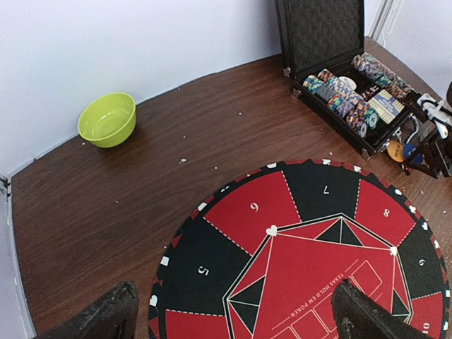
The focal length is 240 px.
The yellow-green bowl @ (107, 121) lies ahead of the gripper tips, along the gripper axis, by 34.0 cm.
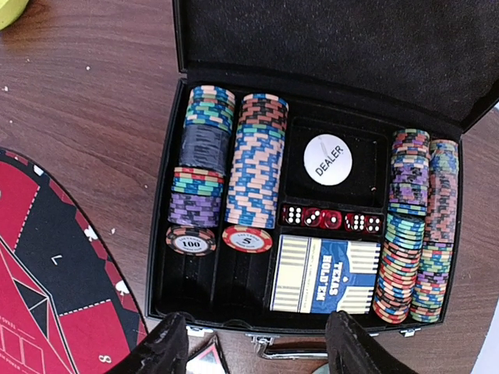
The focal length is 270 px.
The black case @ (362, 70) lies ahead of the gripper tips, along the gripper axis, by 15.3 cm.
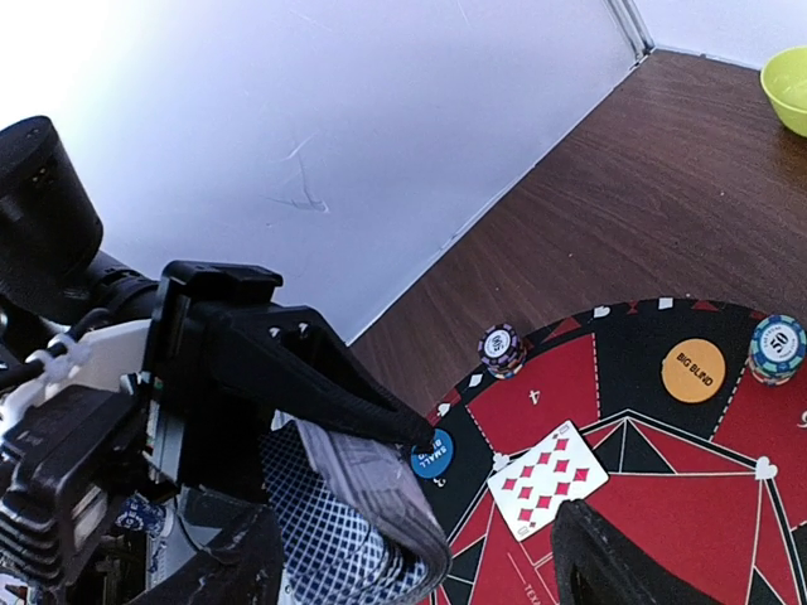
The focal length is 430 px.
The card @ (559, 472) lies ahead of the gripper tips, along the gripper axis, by 15.2 cm.
